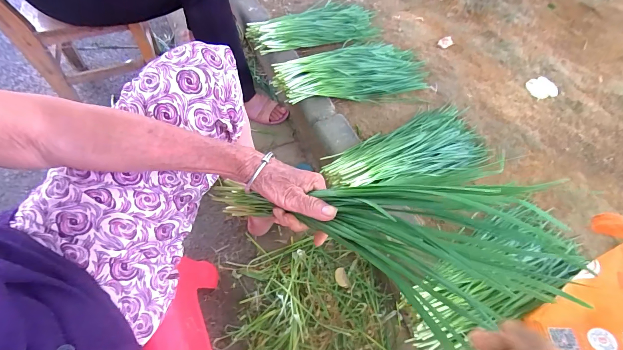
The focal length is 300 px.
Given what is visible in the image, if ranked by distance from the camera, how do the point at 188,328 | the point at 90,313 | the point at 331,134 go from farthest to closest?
the point at 331,134 > the point at 188,328 > the point at 90,313

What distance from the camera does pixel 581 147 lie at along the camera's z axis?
0.794 meters

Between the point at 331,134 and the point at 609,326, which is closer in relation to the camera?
the point at 609,326

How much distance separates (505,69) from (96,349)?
1191mm

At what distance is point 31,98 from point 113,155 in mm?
86

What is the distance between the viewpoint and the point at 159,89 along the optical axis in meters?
0.369

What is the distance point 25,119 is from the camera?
27.5 cm

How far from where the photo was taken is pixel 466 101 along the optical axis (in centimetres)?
87.3

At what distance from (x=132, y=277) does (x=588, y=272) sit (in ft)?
2.124

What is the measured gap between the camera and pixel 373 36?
103.0 cm

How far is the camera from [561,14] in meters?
1.120

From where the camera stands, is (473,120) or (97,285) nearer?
(97,285)

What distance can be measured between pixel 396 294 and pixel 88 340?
0.577m

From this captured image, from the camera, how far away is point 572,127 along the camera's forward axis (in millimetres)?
837

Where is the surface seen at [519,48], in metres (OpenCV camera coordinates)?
(0.717, -0.434, 1.007)

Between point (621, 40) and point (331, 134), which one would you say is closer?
point (331, 134)

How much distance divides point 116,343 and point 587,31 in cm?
160.6

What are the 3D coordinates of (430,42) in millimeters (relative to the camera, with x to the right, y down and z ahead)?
(414, -459, 1021)

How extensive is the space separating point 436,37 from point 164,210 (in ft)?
3.456

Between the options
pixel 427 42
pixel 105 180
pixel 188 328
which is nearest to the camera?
pixel 105 180

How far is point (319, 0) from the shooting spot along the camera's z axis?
1.118 m

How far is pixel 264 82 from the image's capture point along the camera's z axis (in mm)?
1038

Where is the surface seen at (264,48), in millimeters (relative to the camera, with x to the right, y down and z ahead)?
(-142, -387, 914)
